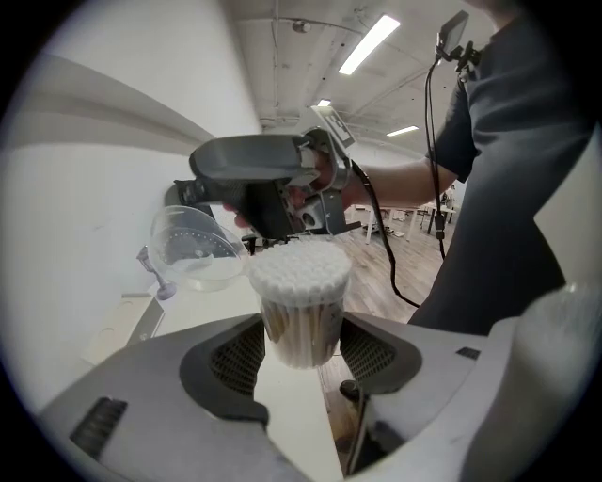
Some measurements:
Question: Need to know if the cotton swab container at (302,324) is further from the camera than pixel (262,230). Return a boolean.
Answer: false

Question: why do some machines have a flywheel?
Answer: a flywheel stores spinning energy so the machine runs more smoothly.

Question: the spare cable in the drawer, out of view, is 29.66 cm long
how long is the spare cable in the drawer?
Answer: 29.66 cm

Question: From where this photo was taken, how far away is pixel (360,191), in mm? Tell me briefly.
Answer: 189 millimetres from the camera.

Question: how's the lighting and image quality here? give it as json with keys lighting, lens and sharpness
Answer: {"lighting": "bright indoor ceiling lights", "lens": "fisheye with dark corners", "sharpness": "a bit soft"}

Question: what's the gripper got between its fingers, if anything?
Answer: it's got a clear round tub full of white-tipped cotton swabs.

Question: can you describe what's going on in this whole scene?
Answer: a fisheye view from a gripper shows a clear tub packed with cotton swabs held between two dark jaws over a pale table. a person in a dark short-sleeved top stands on the right, with a hand on another dark grey gripper-like device with cables, near a clear round plastic piece. behind them is a white room with ceiling lights and a wood-look floor.

